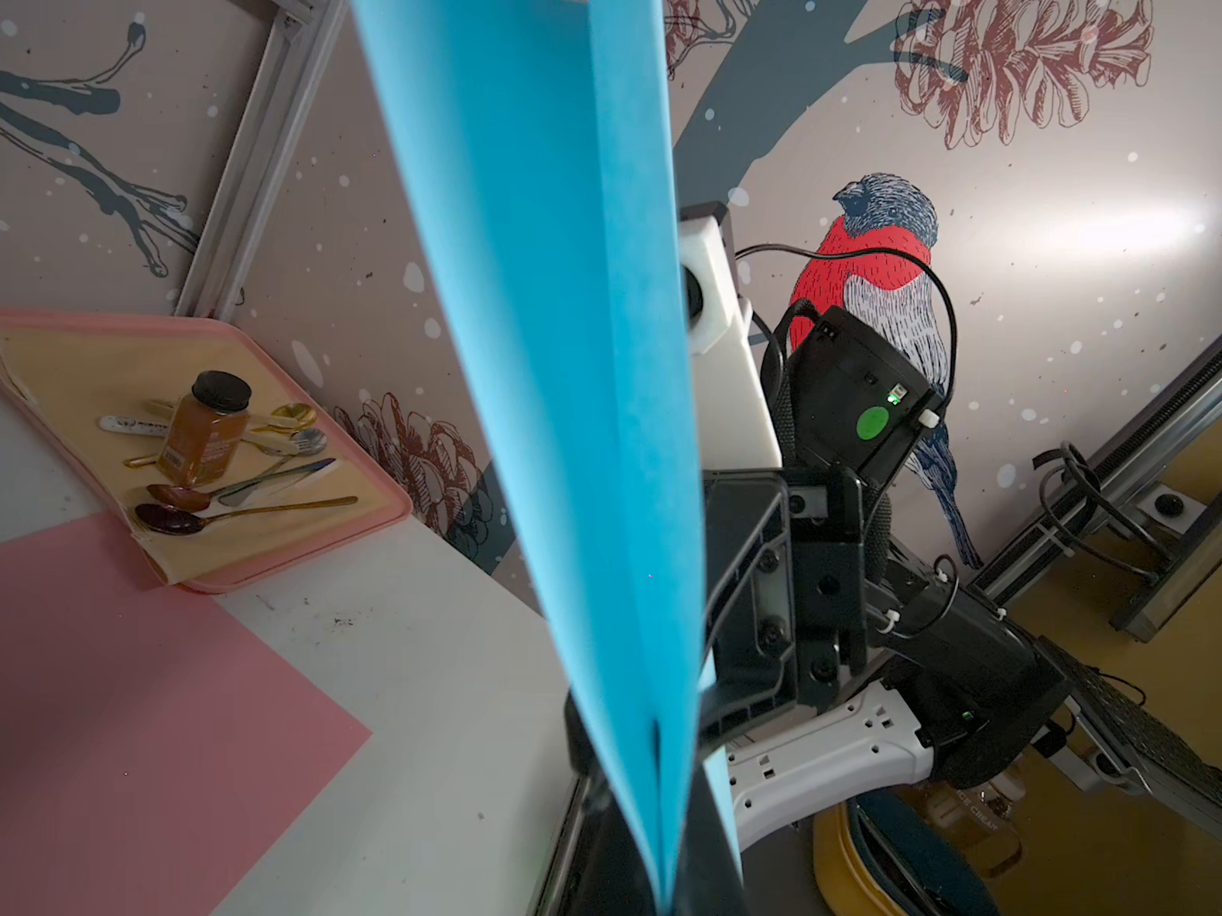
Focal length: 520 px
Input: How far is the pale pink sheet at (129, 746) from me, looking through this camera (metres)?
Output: Depth: 0.354m.
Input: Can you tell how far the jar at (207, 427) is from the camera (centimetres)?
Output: It's roughly 48.8cm from the lens.
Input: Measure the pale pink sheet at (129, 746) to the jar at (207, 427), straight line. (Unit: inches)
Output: 10.1in
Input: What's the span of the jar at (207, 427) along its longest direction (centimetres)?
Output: About 11.3cm, I think.
